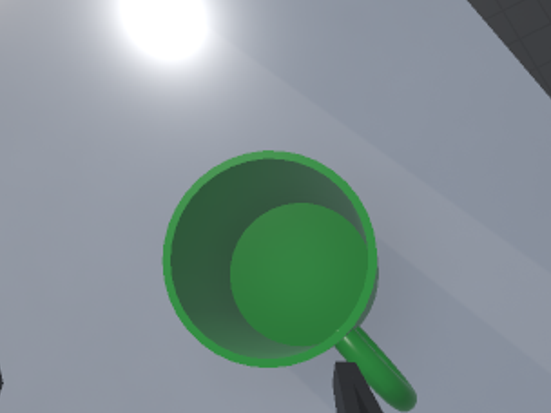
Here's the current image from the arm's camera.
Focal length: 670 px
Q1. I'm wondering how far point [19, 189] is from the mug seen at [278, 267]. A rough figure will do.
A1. Looks like 6 inches.

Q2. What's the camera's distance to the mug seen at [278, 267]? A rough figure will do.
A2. 13 inches from the camera.

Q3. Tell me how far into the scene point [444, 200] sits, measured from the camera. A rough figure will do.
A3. Estimated at 13 inches.

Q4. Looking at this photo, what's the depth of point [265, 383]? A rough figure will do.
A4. I'd estimate 13 inches.

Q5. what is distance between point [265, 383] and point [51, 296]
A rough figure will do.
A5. My estimate is 5 inches.

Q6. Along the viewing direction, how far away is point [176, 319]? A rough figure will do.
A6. Maybe 13 inches.

